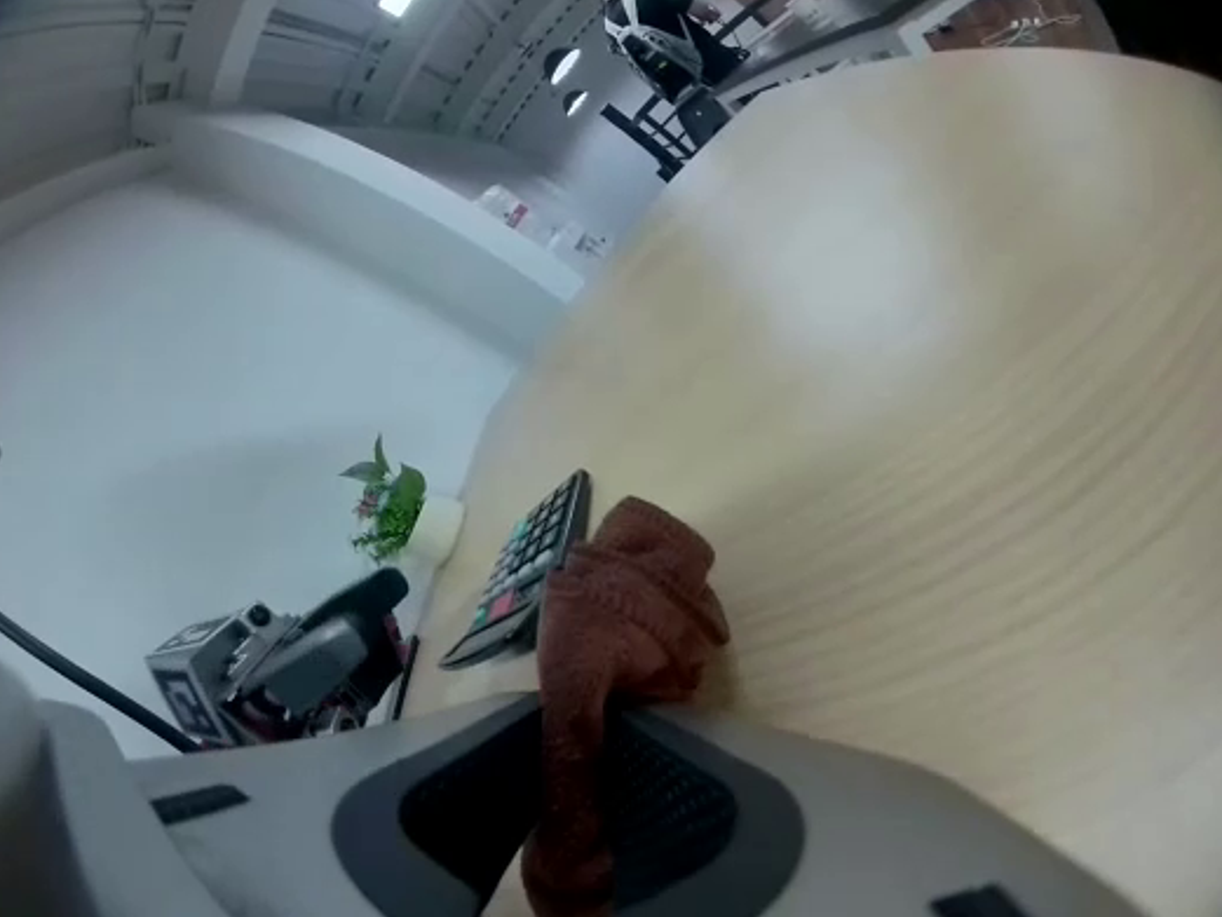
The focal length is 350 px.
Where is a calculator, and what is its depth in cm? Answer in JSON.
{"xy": [521, 559], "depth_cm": 25.2}
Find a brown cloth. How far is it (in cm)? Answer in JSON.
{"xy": [599, 620], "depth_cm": 9.5}
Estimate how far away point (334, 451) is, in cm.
64.5
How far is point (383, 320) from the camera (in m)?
0.924
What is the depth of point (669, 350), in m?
0.257
